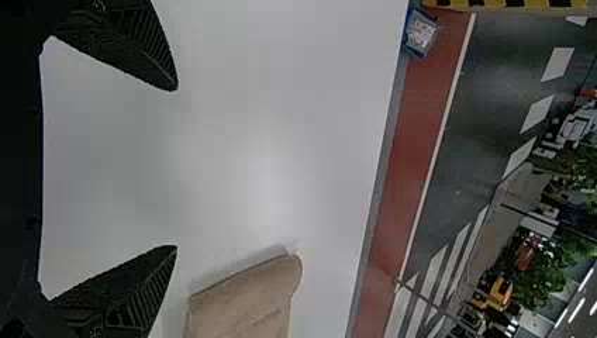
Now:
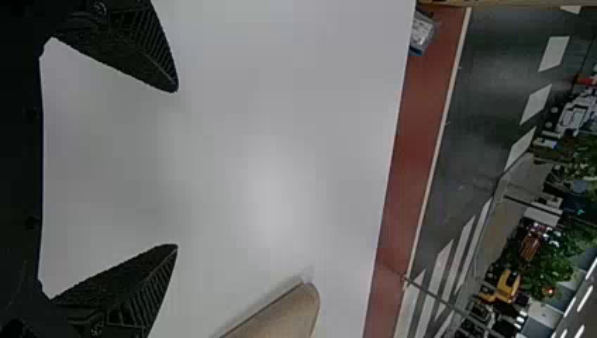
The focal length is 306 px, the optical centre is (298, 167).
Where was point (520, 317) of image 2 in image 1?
[511, 326]
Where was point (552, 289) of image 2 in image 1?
[544, 299]
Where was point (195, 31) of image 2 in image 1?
[185, 13]
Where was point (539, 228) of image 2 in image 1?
[535, 238]
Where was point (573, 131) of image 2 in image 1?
[573, 143]
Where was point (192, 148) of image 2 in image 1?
[179, 127]
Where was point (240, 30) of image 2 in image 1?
[230, 15]
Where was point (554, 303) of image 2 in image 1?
[545, 313]
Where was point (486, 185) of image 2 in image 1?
[483, 192]
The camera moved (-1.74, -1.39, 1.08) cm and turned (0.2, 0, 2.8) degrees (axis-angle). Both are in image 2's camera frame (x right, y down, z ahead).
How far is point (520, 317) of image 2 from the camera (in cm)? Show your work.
In image 1: (511, 326)
Lens distortion: small
Corrected for the turn = (511, 326) rotated by (-0.2, 0, -2.8) degrees = (519, 317)
Shift in x = 519 - 520 = -1 px, too small to triangulate
Estimated depth ~ 825.0 cm
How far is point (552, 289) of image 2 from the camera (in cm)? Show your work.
In image 1: (544, 299)
Lens distortion: small
Corrected for the turn = (544, 299) rotated by (-0.2, 0, -2.8) degrees = (551, 288)
Shift in x = 551 - 552 = -1 px, too small to triangulate
Estimated depth ~ 874.7 cm
